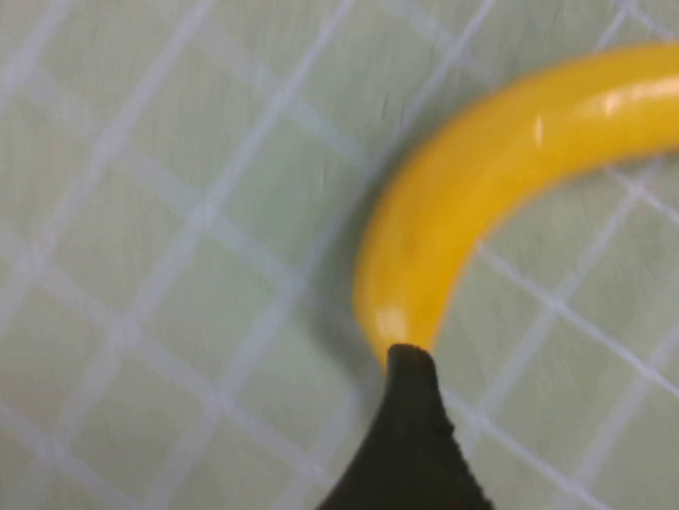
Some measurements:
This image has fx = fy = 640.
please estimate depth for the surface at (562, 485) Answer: about 235mm
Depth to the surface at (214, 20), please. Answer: about 237mm
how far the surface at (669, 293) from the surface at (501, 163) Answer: about 89mm
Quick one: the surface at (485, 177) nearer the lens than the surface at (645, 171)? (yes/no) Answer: yes
